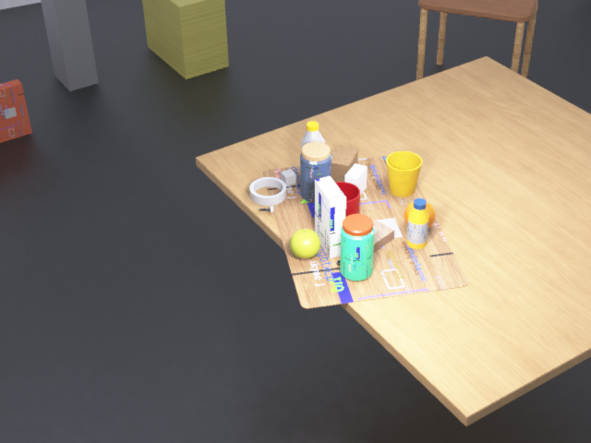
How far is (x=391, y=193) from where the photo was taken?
2.447 meters

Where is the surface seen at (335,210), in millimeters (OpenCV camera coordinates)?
(91, -24, 2163)

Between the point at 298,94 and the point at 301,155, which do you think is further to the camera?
the point at 298,94

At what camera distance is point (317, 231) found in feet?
7.490

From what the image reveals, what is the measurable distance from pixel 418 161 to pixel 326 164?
0.809 ft

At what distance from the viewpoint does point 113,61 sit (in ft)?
14.332

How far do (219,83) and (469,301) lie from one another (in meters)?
2.327

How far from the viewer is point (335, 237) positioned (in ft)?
7.251

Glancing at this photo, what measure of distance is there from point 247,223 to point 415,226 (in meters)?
1.223

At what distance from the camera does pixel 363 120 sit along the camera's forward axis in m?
2.744

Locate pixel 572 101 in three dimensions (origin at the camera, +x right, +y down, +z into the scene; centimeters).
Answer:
(117.0, -50.8, 401.6)

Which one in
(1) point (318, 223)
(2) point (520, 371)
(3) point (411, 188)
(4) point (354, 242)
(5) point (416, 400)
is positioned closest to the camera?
(2) point (520, 371)

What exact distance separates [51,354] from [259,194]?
0.890 metres

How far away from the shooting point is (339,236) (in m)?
2.213

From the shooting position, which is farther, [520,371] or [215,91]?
[215,91]

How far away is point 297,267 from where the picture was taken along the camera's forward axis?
221.8 centimetres

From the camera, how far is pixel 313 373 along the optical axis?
2.780 metres
